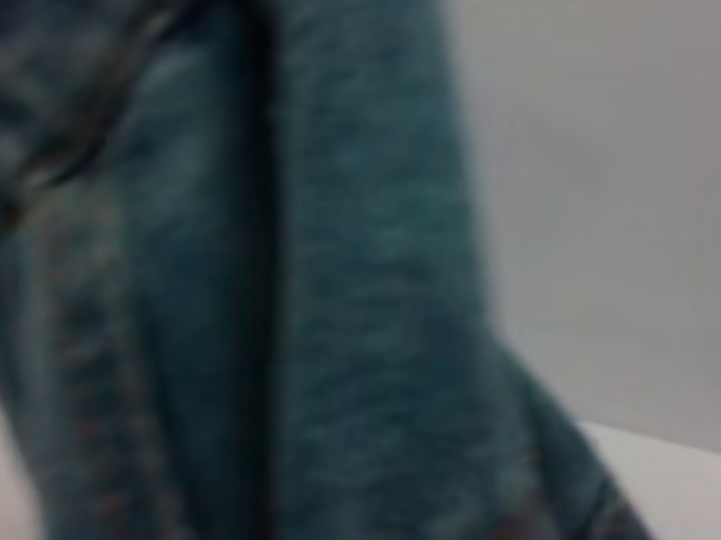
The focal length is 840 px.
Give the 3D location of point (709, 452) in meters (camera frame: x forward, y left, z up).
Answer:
(0.352, -0.146, -0.076)

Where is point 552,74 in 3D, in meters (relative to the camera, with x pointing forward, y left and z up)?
(0.326, -0.075, 0.077)

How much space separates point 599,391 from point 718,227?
9.9 centimetres

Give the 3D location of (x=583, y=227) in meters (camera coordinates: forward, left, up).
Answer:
(0.352, -0.094, 0.018)

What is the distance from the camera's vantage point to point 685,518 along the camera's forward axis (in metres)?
0.32

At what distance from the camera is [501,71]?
0.33 m

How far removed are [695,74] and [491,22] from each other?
79mm

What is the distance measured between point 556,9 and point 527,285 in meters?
0.12

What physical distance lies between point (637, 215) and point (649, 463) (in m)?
0.10

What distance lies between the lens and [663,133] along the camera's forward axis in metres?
0.32

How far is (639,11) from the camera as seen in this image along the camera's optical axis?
0.30m

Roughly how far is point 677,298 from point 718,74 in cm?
9.2

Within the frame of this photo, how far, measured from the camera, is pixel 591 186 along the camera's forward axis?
34.1 centimetres

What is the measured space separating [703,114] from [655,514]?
0.499 ft

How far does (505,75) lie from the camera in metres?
0.33

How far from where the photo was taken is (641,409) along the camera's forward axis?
14.41 inches

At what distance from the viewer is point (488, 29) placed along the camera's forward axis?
327mm

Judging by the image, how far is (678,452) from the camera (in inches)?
14.00
